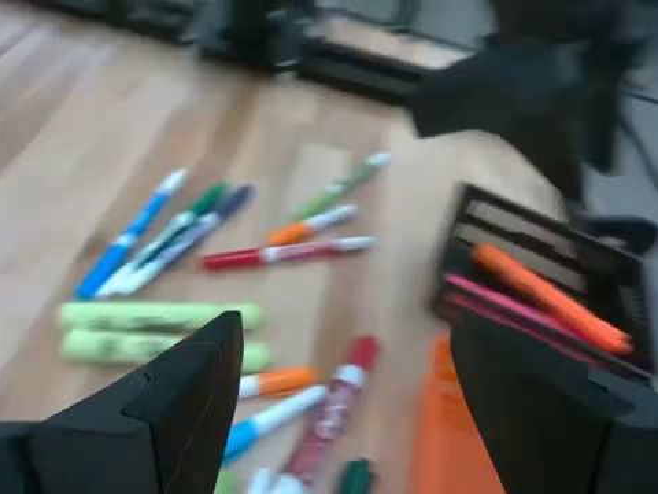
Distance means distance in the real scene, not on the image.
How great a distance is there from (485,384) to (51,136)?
0.400 metres

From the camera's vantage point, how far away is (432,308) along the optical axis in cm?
33.2

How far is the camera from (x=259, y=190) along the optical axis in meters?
0.379

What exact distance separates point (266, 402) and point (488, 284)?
0.655 feet

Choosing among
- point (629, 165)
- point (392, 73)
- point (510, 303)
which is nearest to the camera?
point (510, 303)

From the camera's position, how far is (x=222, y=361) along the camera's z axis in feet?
0.282

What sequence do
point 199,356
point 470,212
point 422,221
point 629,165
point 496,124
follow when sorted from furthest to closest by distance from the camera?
1. point 629,165
2. point 422,221
3. point 470,212
4. point 496,124
5. point 199,356

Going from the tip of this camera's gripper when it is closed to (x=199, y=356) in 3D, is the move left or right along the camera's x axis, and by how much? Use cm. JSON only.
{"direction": "left", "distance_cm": 2.8}

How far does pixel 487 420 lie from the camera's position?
0.091 meters

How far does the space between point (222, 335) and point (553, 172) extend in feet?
0.745

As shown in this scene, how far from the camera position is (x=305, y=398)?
26.8 centimetres

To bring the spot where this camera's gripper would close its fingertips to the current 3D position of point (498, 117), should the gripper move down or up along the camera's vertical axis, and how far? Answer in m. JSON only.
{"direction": "up", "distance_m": 0.073}

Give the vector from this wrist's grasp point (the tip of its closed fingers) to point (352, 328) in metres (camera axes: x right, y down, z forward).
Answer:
(0.012, 0.039, 0.207)

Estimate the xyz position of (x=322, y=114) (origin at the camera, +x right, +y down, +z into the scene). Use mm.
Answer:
(-7, -139, 470)

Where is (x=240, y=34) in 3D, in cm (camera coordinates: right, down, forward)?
(-9.5, -22.6, 46.9)

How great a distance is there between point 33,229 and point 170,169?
0.115m

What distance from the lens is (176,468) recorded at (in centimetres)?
6.5

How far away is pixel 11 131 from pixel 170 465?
0.401m

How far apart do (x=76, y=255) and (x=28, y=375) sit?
8.7cm

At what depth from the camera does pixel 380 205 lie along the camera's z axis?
1.325 ft

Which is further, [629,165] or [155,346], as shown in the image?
[629,165]

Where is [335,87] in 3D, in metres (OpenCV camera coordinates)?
(0.006, -0.180, 0.503)

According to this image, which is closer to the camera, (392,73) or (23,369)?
(23,369)

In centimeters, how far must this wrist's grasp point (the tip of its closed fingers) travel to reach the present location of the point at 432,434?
14.7

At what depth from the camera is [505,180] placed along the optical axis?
47.2cm

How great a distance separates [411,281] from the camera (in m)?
0.356
